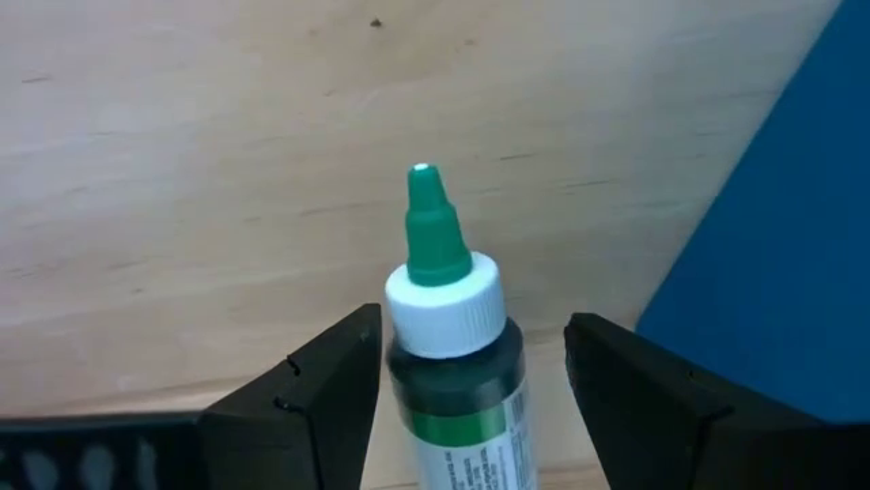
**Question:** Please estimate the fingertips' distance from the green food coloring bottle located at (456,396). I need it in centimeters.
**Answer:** Around 2.4 cm, I'd say.

